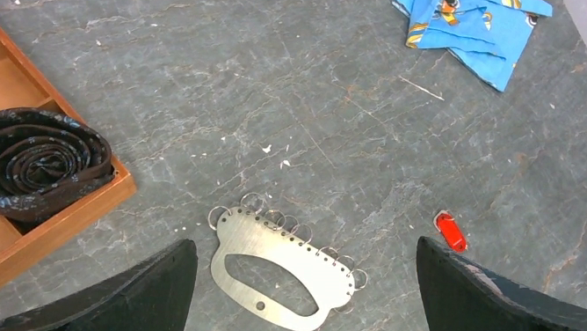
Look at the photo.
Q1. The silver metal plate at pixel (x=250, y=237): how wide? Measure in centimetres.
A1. 8.4 centimetres

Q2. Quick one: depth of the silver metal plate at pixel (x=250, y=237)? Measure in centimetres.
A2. 37.0 centimetres.

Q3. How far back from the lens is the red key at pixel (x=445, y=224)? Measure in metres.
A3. Estimated at 0.443 metres.

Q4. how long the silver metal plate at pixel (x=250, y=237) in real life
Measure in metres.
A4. It's 0.128 metres long.

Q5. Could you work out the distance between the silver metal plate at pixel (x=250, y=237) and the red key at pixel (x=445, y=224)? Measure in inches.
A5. About 8.9 inches apart.

